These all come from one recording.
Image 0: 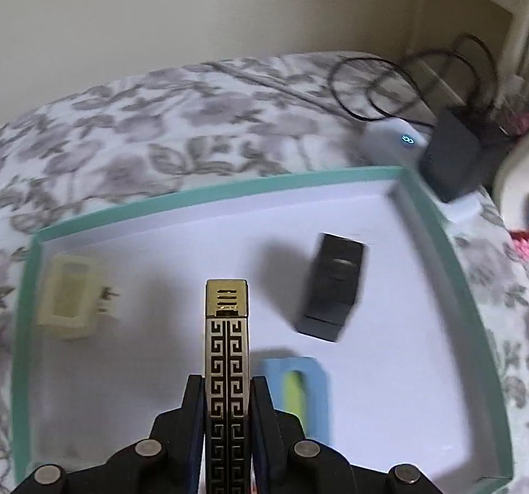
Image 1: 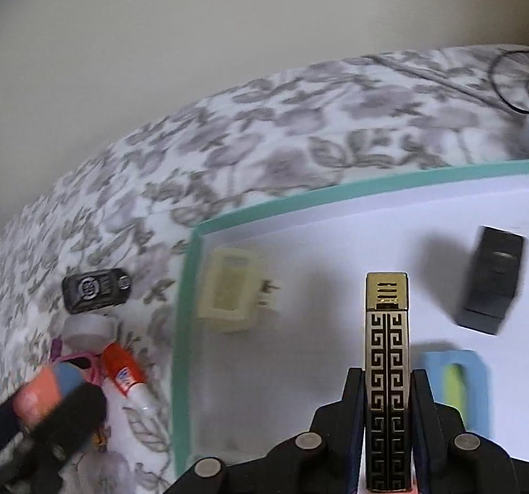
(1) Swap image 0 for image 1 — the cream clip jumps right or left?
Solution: right
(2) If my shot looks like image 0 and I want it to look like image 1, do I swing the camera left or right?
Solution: left
